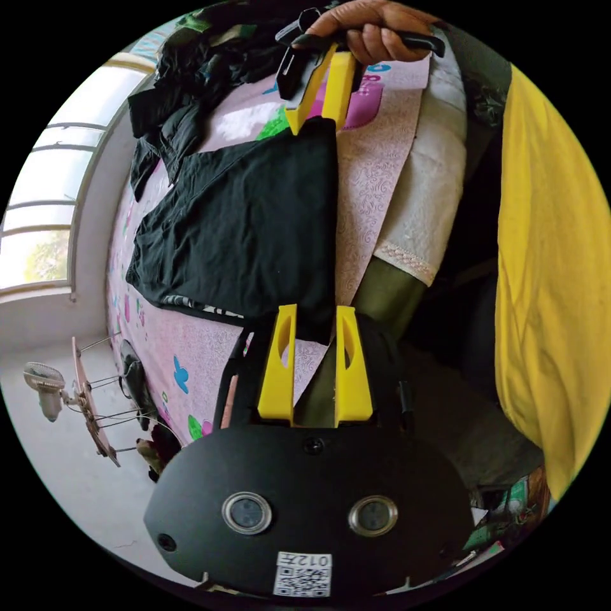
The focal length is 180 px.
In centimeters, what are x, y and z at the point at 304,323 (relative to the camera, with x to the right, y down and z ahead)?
(-0.5, 1.3, 18.0)

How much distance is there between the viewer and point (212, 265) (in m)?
0.22

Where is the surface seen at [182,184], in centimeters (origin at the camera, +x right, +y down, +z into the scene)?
(-25.6, -25.3, 25.4)

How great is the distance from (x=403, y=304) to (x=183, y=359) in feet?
1.34

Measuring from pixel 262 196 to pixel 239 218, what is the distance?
4.1cm

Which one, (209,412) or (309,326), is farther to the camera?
(209,412)

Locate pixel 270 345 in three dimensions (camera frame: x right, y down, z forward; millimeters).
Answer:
(-20, 18, 90)

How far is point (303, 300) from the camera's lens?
174mm

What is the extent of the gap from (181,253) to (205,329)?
138 mm

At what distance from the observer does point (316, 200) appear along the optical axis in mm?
149

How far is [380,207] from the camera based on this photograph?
13.6 cm

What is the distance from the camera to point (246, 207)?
0.608 feet

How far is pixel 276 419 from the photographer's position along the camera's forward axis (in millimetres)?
61

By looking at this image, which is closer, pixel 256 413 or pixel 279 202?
pixel 256 413

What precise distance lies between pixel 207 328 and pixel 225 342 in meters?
0.05

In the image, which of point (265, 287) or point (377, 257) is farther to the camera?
point (265, 287)

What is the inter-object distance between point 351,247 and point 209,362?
28.0 centimetres

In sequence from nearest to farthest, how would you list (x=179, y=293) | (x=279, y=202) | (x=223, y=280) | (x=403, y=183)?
(x=403, y=183)
(x=279, y=202)
(x=223, y=280)
(x=179, y=293)

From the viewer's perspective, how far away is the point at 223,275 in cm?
21.1

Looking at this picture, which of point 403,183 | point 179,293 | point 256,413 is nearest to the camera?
point 256,413

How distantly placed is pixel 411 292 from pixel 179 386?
50.0cm

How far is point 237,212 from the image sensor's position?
19.4cm

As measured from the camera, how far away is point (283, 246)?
0.571 ft
